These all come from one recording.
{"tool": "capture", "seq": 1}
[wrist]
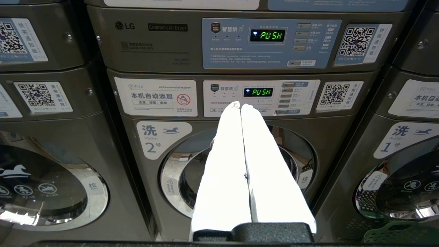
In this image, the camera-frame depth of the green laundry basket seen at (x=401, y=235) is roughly 968 mm.
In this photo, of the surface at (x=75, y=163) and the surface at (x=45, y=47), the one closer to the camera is the surface at (x=45, y=47).
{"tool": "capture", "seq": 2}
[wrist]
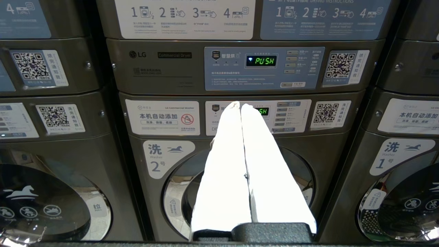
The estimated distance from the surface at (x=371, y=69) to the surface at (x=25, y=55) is 826 mm.
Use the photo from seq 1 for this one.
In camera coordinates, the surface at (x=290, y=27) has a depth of 450 mm.
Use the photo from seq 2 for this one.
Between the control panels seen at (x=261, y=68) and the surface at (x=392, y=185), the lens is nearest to the control panels seen at (x=261, y=68).
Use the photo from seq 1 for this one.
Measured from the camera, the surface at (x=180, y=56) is 476 mm away.
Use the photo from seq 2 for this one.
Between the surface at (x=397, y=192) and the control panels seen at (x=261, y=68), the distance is 680 mm.
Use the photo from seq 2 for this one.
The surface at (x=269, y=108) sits 593 mm from the camera.
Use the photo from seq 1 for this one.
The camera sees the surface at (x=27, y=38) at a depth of 449 mm.
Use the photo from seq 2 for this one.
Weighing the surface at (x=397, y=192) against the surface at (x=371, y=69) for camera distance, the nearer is the surface at (x=371, y=69).
